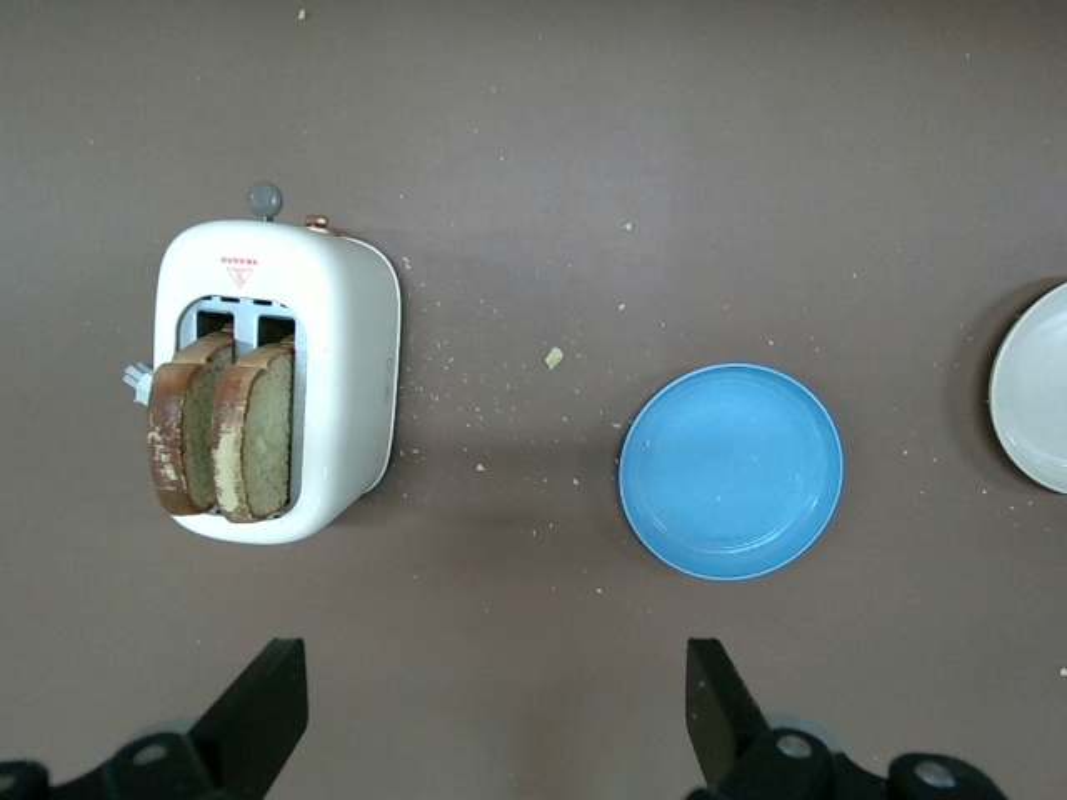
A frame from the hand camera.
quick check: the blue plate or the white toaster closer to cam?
the white toaster

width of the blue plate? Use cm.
19.7 cm

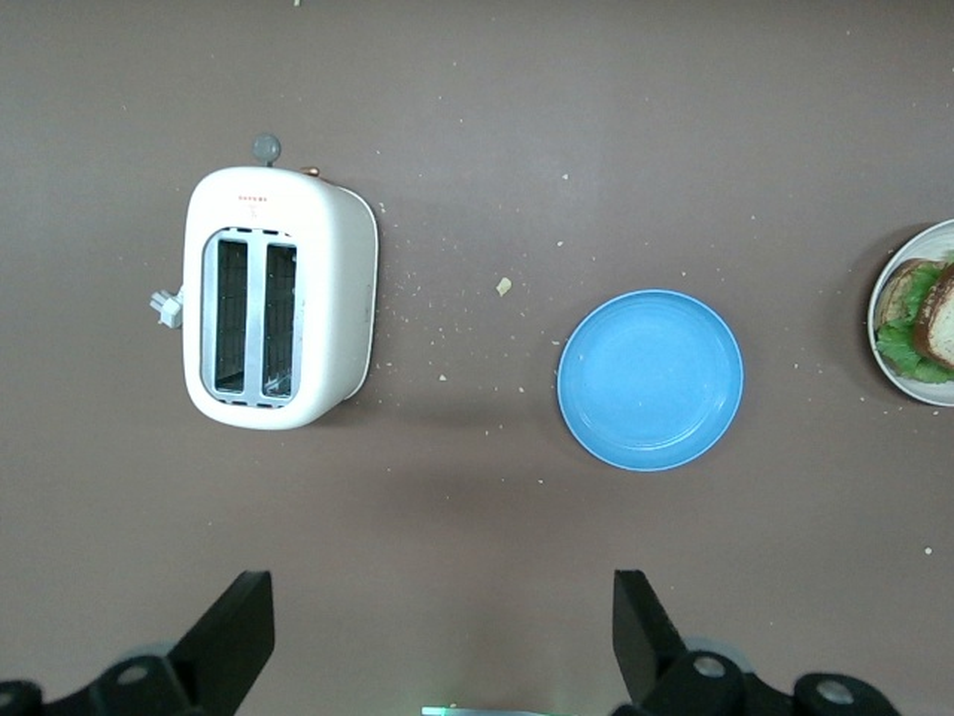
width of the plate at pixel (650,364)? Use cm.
19.7 cm

